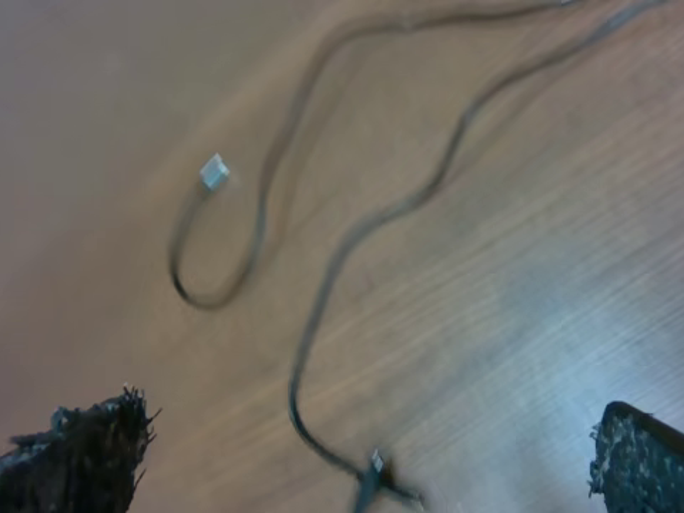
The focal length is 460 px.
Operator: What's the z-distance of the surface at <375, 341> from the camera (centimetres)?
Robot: Around 31.2 centimetres.
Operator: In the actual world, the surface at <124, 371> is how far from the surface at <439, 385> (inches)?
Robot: Around 12.8 inches.
